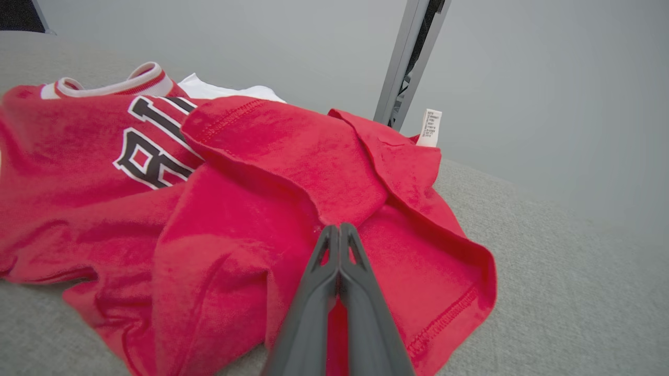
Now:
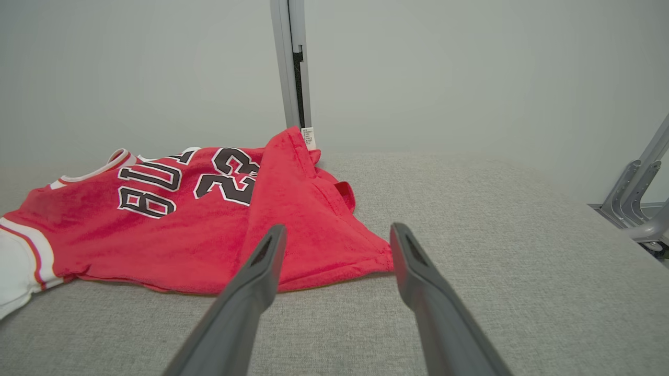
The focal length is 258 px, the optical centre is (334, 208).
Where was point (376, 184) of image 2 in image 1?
[518, 253]
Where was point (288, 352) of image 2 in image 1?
out of view
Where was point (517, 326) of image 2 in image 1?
out of view
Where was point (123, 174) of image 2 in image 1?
[138, 109]
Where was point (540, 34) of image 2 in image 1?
out of view
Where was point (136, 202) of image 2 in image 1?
[143, 165]
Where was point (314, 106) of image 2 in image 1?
[426, 77]
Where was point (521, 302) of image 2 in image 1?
out of view
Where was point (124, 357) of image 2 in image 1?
out of view
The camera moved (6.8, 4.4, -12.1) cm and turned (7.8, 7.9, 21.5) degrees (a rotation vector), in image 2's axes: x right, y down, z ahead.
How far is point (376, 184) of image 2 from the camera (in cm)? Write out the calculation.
Match in image 1: (518, 253)
Lens distortion: small
Corrected for the turn = (518, 253) rotated by (-7.8, -7.9, -21.5) degrees = (481, 224)
Disparity in x = 481 − 376 = 105 px
Pixels from centre = 481 − 334 = 147 px
Depth = (focal length × move right − pixels from centre × move ahead) ÷ disparity = (258 × 6.8 − 147 × (-12.1)) ÷ 105 = (1754.4 − (-1778.7)) ÷ 105 = 3533.1 ÷ 105 = 33.6 cm
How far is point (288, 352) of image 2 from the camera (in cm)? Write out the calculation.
Match in image 1: out of view, so can't triangulate
Depth ≈ 16.0 cm
